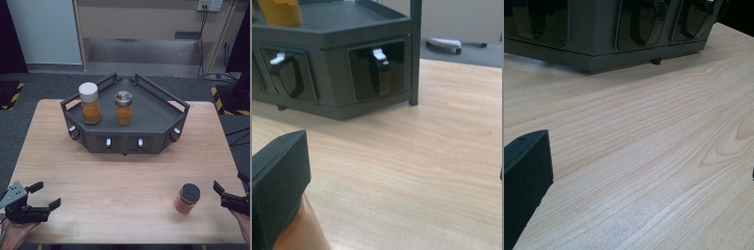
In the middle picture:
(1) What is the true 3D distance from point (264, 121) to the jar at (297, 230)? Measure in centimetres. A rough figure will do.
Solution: Approximately 29 cm.
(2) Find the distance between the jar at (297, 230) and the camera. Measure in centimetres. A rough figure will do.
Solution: Approximately 12 cm.
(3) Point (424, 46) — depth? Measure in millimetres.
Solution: Approximately 2497 mm.
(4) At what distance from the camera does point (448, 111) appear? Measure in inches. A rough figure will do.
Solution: Approximately 13 in.
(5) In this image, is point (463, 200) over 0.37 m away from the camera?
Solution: No.
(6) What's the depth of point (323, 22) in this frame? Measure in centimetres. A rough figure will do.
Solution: Approximately 39 cm.
